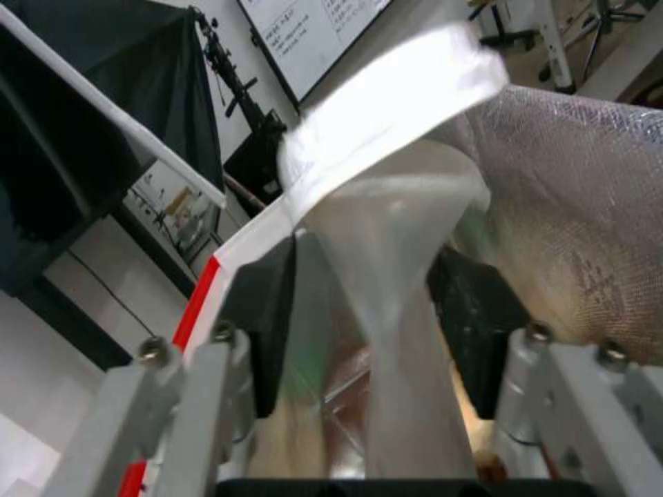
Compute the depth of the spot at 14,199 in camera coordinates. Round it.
70 cm.
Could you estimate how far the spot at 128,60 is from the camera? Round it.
The depth is 101 cm.
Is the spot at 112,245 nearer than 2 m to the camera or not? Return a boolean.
true
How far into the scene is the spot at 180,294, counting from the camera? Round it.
Roughly 139 cm.
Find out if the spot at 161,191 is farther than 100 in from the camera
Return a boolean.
false
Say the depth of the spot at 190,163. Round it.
The depth is 109 cm.
